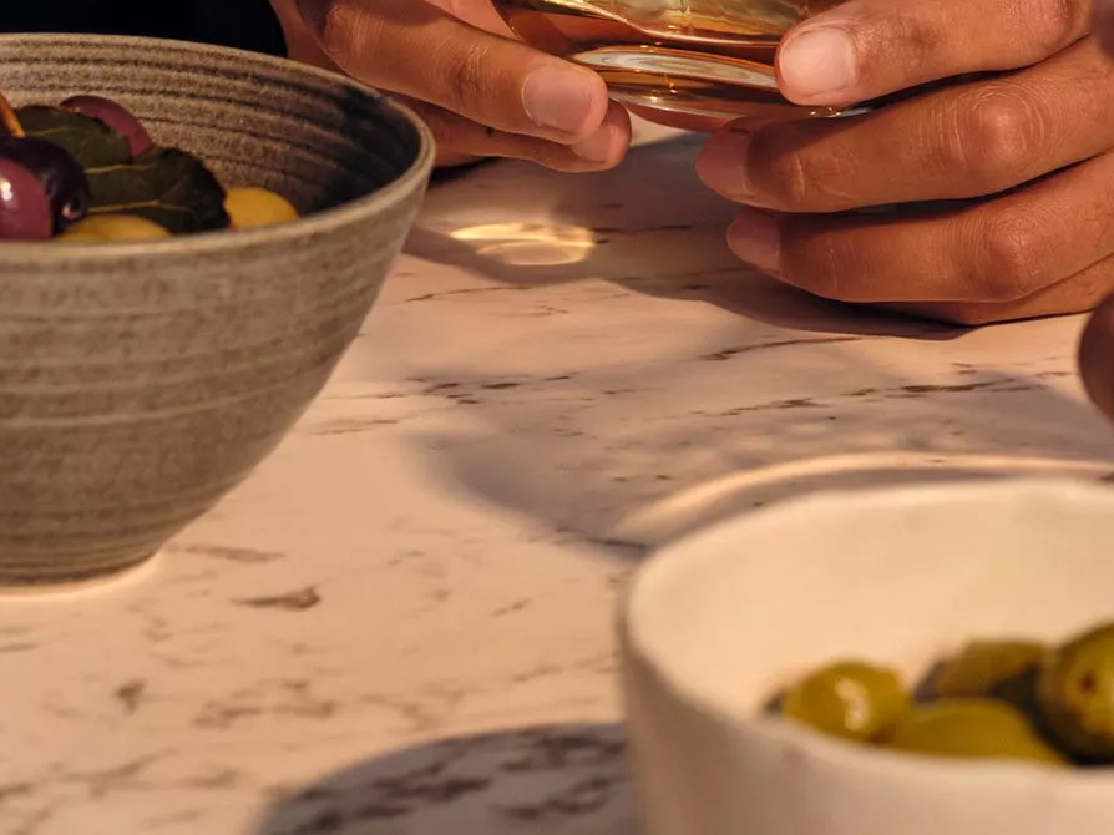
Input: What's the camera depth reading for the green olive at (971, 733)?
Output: 44.1 centimeters.
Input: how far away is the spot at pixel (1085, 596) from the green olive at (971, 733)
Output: 4.4 centimeters.
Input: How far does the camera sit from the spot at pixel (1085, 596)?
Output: 48.0 centimeters.
